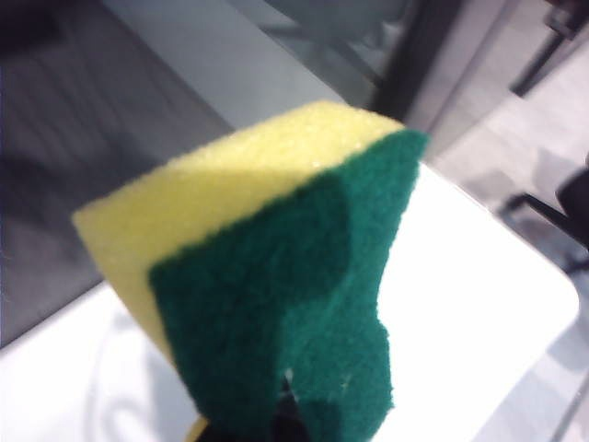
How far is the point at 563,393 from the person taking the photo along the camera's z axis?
49.69 inches

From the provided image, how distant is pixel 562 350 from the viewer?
1.337 metres

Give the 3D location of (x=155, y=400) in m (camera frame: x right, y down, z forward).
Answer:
(-0.164, 0.199, 0.469)

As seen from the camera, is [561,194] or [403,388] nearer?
[403,388]

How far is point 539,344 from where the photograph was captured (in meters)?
0.576

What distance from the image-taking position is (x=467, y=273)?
0.617 metres

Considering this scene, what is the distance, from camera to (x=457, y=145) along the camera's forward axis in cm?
173.9

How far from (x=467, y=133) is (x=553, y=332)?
1356 mm

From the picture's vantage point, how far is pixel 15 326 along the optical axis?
45.9cm

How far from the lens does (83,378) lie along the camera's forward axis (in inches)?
18.46

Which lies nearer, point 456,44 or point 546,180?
point 456,44

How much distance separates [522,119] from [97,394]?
6.506 ft

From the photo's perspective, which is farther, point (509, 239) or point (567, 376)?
point (567, 376)

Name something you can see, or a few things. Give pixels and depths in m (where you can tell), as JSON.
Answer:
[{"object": "sponge", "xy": [277, 268]}, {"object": "white table", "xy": [479, 275], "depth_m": 0.619}]

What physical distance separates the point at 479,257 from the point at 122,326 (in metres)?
0.506

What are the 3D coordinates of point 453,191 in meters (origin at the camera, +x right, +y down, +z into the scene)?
(0.250, -0.050, 0.694)

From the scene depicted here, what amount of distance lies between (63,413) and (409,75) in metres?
0.732

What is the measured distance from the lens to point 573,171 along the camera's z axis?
69.50 inches
